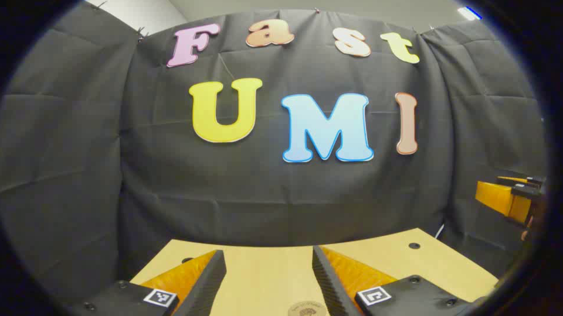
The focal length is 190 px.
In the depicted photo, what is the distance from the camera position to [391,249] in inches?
24.89

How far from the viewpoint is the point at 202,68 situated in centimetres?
78.5

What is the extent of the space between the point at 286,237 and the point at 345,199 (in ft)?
1.097

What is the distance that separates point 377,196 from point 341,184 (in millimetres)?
209

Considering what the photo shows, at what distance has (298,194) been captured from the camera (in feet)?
2.638

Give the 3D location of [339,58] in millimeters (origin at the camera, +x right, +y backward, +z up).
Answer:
(302, -799, 574)

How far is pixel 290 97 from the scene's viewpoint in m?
0.796

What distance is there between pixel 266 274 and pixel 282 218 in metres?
0.331

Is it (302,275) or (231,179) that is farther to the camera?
(231,179)

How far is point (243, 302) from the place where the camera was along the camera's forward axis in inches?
14.37

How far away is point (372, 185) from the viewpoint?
2.619 ft

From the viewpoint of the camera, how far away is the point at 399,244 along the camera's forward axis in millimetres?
660

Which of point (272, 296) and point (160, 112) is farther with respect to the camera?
point (160, 112)

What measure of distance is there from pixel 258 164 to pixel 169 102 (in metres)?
0.577

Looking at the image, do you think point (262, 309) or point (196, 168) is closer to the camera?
point (262, 309)

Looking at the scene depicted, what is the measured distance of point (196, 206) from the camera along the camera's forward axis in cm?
78.5

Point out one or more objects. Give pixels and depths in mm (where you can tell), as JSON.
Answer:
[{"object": "coaster", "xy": [307, 311]}, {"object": "pale wooden desktop", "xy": [257, 279], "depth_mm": 477}]

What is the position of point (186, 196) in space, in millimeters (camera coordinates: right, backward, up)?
(-445, -781, -204)
